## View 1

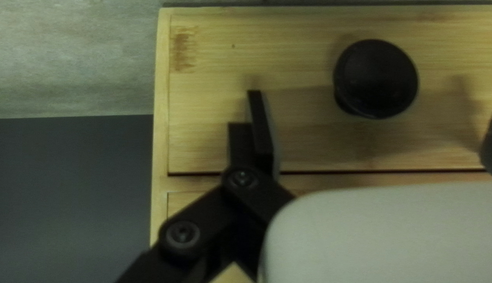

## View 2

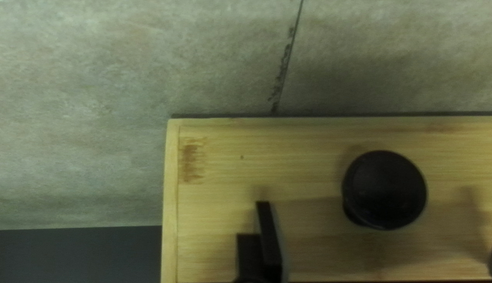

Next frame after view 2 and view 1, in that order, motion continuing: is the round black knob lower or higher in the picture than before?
higher
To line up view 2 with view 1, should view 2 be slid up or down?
up
